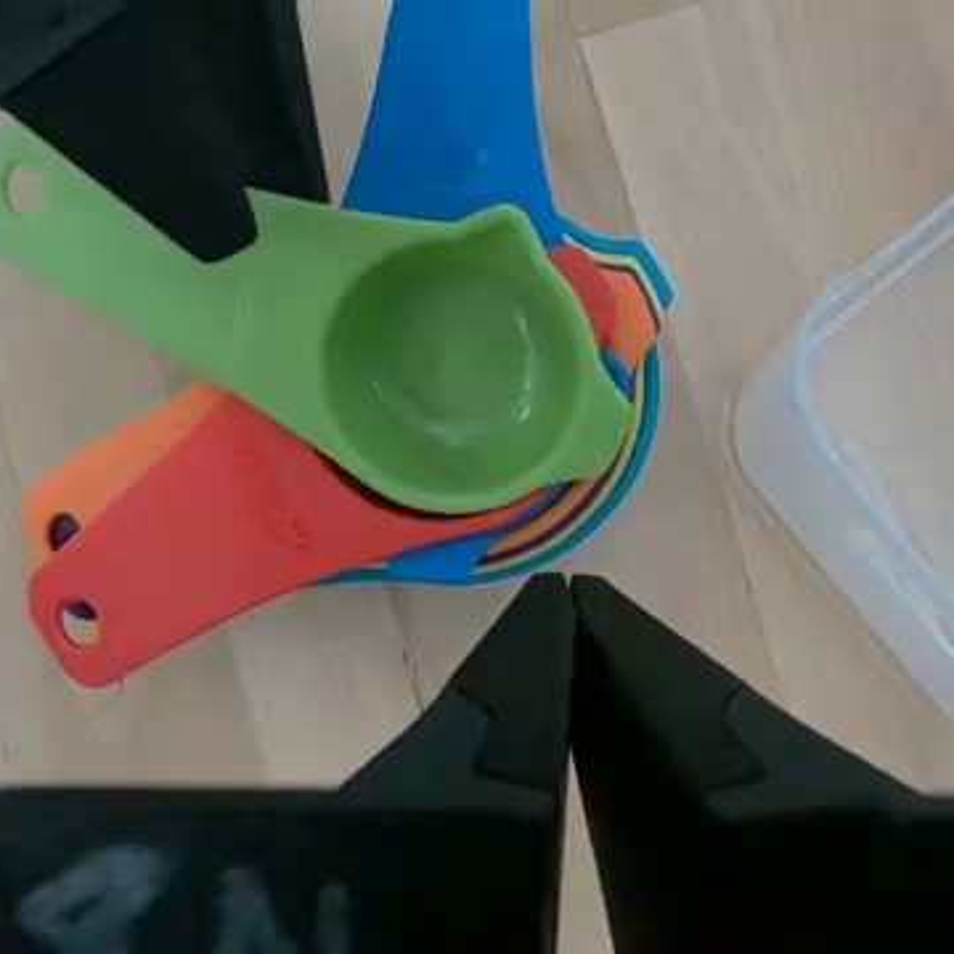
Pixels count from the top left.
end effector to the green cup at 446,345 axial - 5 centimetres
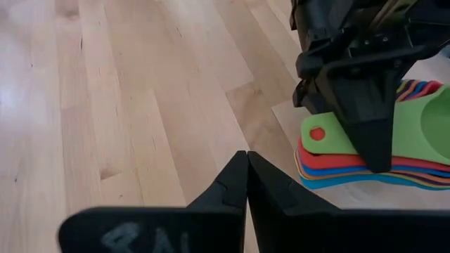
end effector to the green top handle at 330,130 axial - 5 centimetres
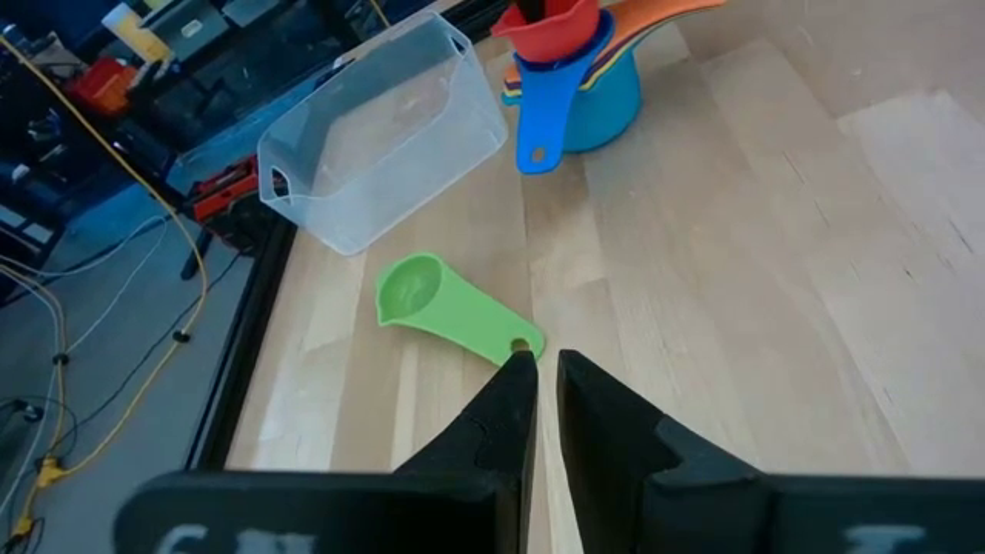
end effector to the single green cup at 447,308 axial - 18 centimetres
